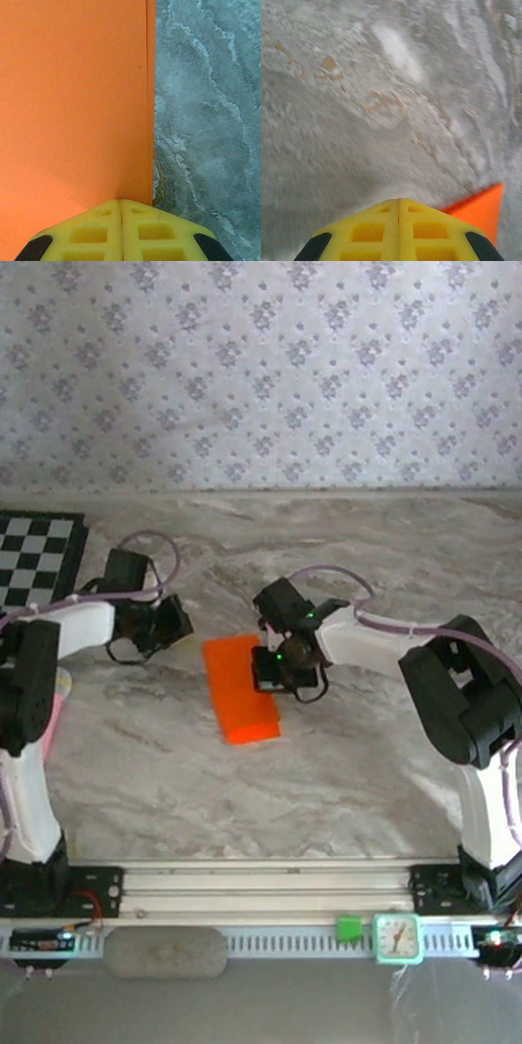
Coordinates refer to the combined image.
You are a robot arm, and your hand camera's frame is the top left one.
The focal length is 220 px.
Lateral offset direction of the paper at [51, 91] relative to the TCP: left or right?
left
